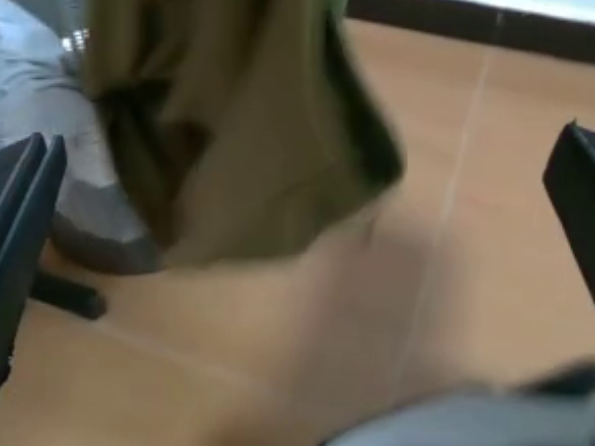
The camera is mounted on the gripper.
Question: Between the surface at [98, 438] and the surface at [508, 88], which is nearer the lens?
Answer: surface at [98, 438]

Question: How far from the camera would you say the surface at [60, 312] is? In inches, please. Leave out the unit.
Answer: 37.9

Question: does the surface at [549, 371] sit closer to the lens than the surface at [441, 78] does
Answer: Yes.

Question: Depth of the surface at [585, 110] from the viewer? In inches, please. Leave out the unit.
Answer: 47.1

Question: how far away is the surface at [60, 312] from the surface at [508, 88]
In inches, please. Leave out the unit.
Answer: 33.9

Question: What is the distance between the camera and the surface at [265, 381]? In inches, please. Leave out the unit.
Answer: 35.4

